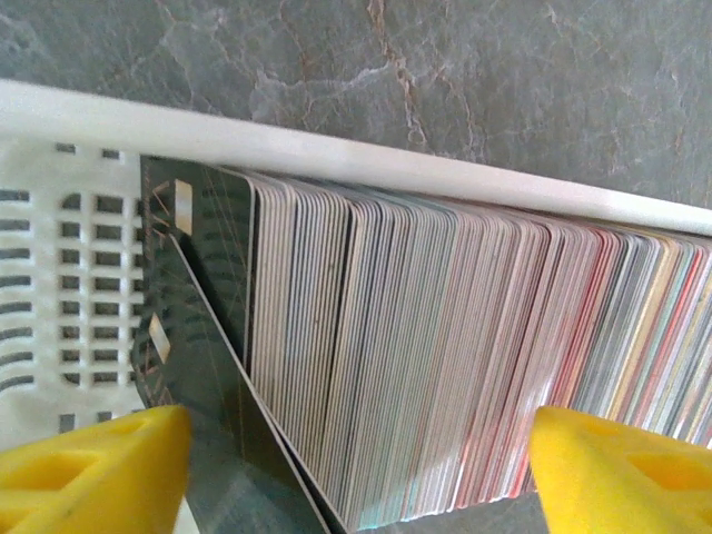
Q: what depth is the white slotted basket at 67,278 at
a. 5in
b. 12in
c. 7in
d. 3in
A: a
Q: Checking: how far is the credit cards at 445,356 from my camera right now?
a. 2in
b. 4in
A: b
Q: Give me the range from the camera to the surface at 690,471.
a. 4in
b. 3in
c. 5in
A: b
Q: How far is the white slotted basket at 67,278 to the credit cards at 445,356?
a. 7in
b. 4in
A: b
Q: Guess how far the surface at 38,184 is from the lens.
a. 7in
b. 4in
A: b
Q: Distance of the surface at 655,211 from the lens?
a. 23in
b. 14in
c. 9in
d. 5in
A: d
